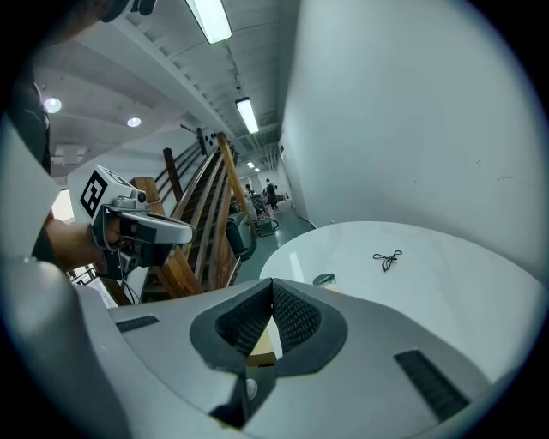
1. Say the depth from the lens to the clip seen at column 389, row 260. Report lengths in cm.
27.4 cm
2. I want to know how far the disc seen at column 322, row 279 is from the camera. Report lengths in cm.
30.5 cm
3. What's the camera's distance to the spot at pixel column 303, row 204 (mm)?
2729 mm
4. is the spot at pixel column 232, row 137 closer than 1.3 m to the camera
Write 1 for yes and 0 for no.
0
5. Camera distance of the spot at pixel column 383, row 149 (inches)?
17.4 in
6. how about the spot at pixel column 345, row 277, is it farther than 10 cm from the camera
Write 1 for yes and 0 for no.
1
